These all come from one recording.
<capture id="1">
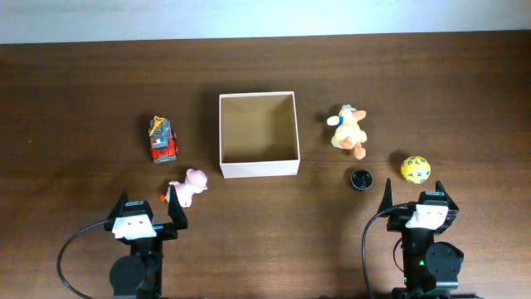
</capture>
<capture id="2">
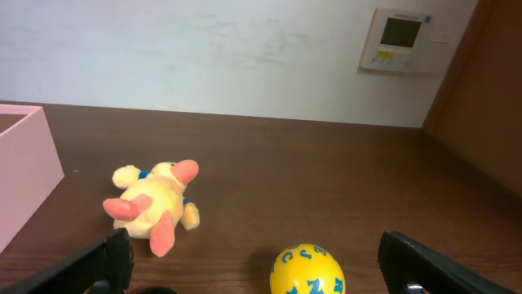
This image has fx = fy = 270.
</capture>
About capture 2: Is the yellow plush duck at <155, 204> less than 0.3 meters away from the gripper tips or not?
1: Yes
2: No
1
